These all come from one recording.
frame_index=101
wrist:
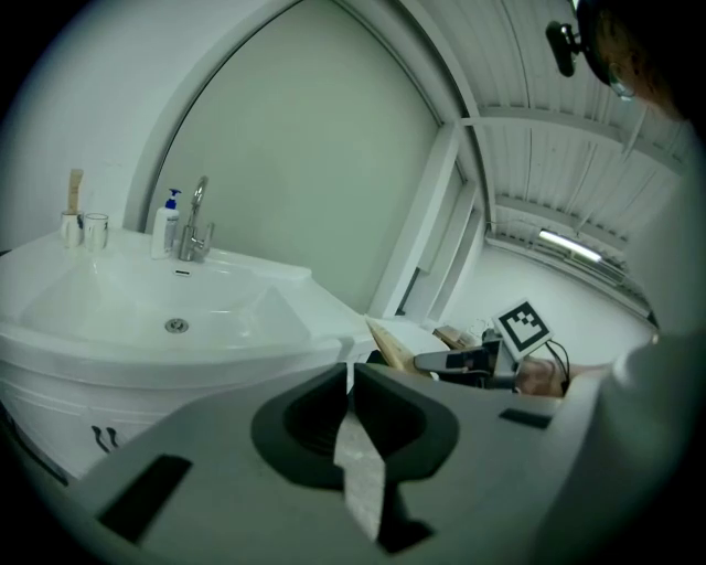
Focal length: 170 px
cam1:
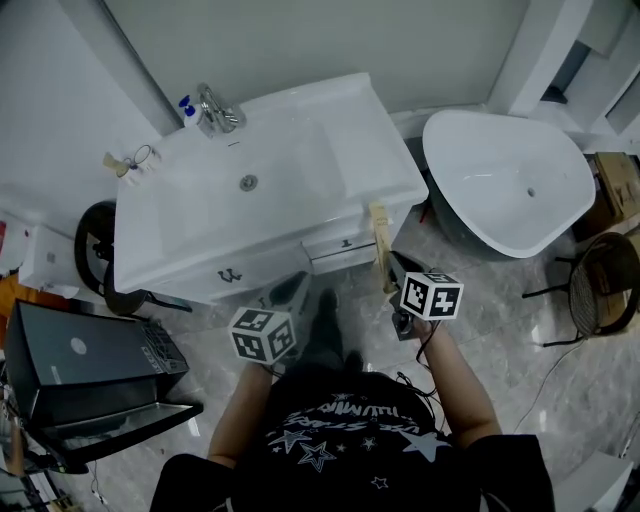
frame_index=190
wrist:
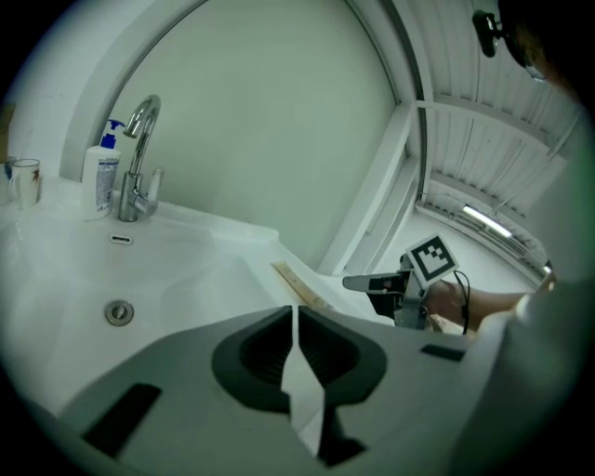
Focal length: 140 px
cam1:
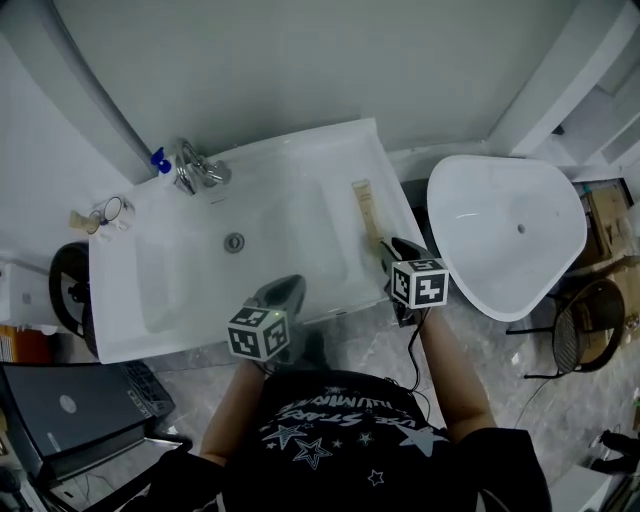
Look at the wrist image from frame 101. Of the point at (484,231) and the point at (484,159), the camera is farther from the point at (484,231).
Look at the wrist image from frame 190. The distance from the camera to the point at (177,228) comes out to 0.30 metres.
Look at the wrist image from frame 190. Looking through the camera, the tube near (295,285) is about 0.36 metres away.
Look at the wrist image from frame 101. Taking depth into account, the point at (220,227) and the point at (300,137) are 0.54 metres apart.
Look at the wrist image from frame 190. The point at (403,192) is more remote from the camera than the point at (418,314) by 1.61 metres.
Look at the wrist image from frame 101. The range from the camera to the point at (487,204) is 2.34 metres.
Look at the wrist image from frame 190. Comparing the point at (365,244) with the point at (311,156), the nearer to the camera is the point at (311,156).
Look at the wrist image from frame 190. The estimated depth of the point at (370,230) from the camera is 1.96 metres.
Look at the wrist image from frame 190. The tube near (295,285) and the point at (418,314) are 0.28 metres apart.
